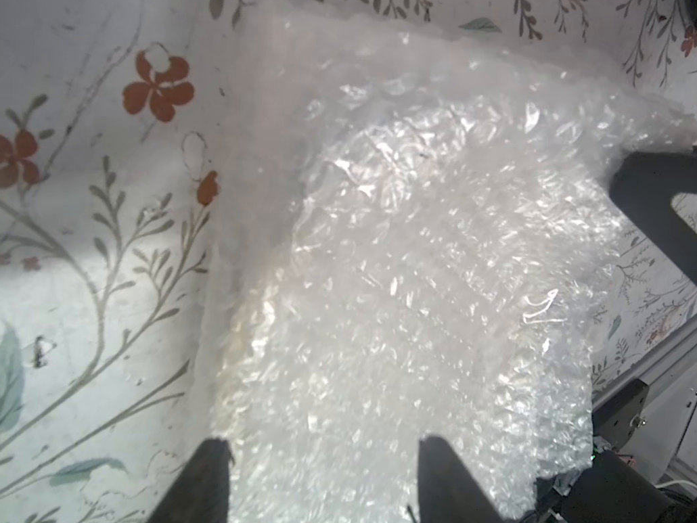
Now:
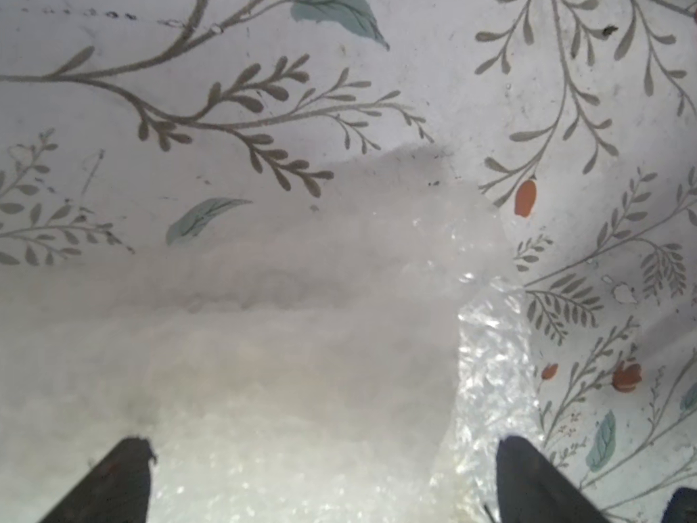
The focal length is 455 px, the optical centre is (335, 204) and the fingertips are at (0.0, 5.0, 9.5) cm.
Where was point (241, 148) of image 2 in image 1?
out of view
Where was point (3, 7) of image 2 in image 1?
out of view
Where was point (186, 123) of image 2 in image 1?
out of view
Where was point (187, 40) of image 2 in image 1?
out of view
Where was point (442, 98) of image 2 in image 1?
[599, 14]
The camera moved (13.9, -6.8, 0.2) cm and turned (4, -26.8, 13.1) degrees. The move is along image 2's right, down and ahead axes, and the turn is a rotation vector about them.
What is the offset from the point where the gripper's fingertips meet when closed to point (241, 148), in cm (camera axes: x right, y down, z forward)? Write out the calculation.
In image 1: out of view, so can't triangulate
Estimated depth: about 12.1 cm
Right of the camera = (x - centre x) * depth / focal length = (241 - 335) * 12.1 / 455 = -2.5 cm
Down from the camera = (y - centre y) * depth / focal length = (148 - 204) * 12.1 / 455 = -1.5 cm
From the fingertips = (right, down, depth) - fingertips = (-2.5, -1.5, 12.1) - (0.0, 5.0, 9.5) = (-2.5, -6.5, 2.6) cm
Between the fingers? no
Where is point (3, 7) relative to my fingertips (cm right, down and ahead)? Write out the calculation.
In image 1: out of view, so can't triangulate
Estimated depth: about 10.6 cm
Right of the camera: about -7.7 cm
Down from the camera: about -4.3 cm
From the fingertips = (right, down, depth) - fingertips = (-7.7, -4.3, 10.6) - (0.0, 5.0, 9.5) = (-7.7, -9.3, 1.1) cm
Between the fingers? no
